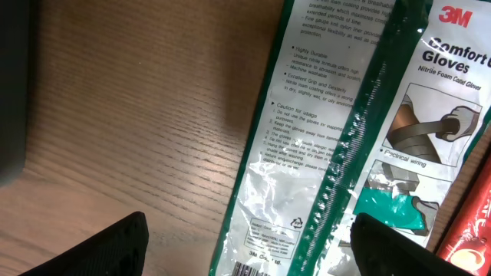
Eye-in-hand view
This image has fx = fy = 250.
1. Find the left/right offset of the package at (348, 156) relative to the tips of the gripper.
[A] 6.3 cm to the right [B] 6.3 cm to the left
[A]
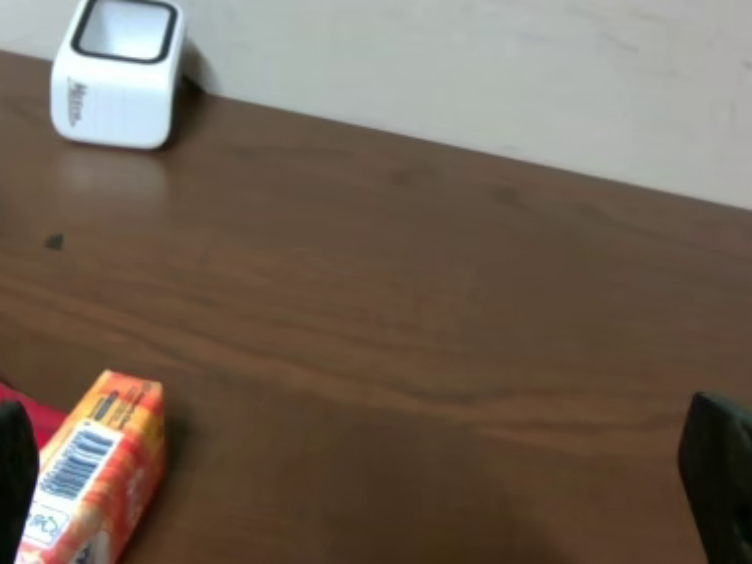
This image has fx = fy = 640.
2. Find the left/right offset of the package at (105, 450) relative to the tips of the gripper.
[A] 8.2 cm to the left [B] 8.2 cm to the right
[A]
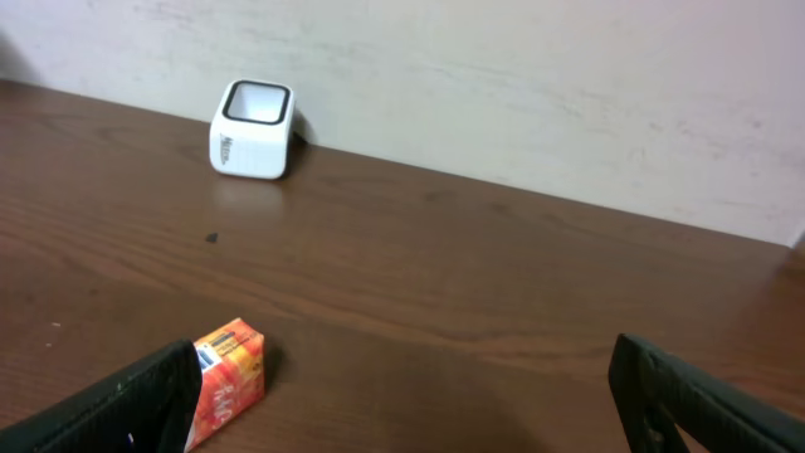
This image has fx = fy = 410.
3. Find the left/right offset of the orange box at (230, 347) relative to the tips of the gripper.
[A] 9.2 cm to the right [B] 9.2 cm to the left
[B]
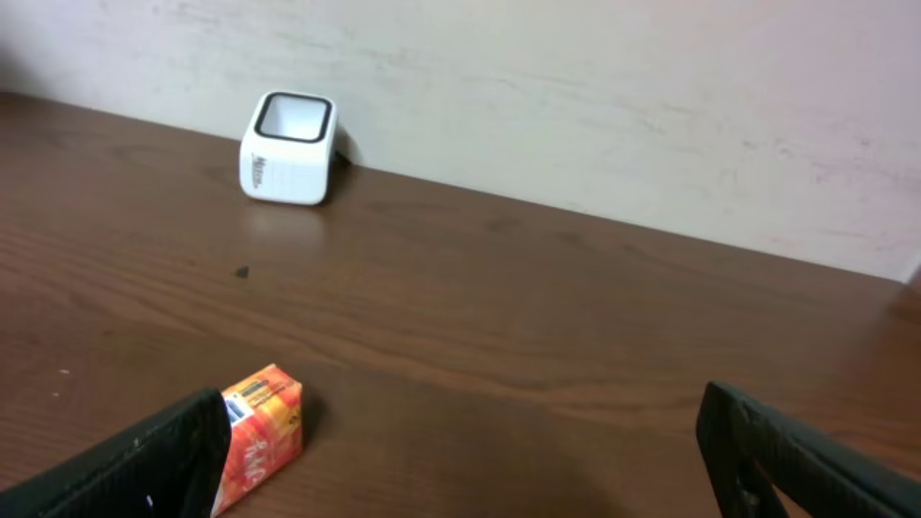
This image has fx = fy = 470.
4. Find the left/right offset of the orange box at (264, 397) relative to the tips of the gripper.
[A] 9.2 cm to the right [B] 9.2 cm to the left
[B]
